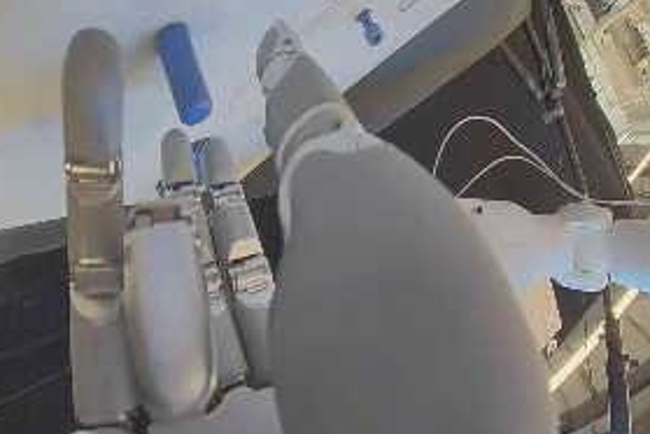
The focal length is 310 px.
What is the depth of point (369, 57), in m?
0.316
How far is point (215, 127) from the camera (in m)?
0.266
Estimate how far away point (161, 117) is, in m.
0.208
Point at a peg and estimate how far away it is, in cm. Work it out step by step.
Pixel: (185, 73)
Opposite edges: (168, 27), (199, 122)
Apparent size = √((199 − 168)² + (122 − 27)²) = 100 px
Actual size ≈ 4.2 cm
Distance from the camera = focal length × actual size ÷ apparent size = 310 × 4.2 ÷ 100 = 13.0 cm
